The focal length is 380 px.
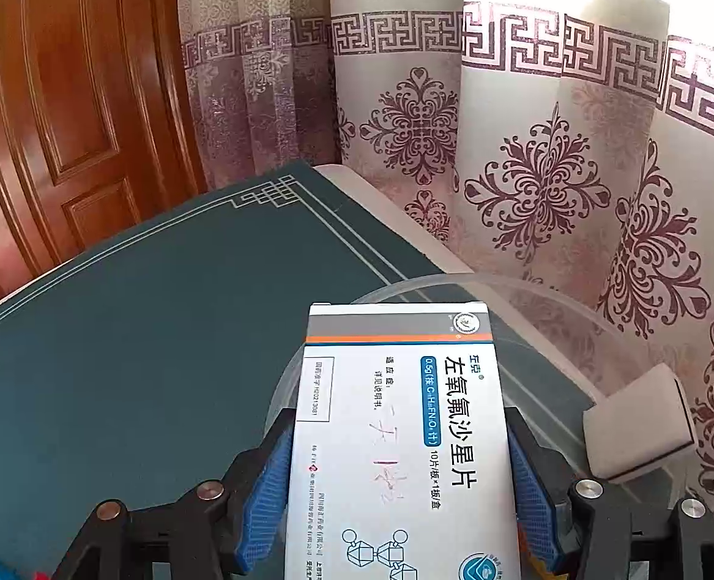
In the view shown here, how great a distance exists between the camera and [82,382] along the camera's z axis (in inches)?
9.55

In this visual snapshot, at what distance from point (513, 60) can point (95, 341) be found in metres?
0.388

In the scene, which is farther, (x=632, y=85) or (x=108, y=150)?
(x=108, y=150)

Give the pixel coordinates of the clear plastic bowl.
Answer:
(522, 287)

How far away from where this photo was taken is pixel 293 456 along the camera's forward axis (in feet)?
0.330

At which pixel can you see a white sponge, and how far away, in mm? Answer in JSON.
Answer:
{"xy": [637, 427], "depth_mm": 139}

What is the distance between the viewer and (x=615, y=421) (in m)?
0.155

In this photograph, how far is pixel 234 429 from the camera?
211 mm

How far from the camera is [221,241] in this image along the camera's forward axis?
0.365 m

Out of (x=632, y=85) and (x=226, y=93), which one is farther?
(x=226, y=93)

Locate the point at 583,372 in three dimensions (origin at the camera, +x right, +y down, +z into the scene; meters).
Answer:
(0.151, 0.055, 0.216)

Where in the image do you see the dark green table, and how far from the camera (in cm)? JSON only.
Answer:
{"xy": [94, 327], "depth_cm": 28.7}

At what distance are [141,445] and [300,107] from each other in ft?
1.587

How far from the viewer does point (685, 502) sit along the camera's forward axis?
5.1 centimetres

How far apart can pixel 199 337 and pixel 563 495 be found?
26.4cm

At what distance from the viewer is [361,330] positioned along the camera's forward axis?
0.124 meters

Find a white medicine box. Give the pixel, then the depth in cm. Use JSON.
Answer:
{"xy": [402, 462], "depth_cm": 9.5}

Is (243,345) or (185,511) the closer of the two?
(185,511)

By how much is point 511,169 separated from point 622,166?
9.7 centimetres

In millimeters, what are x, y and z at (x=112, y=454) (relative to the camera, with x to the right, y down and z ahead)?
(-169, 104, 197)

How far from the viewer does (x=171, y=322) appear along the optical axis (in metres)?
0.285
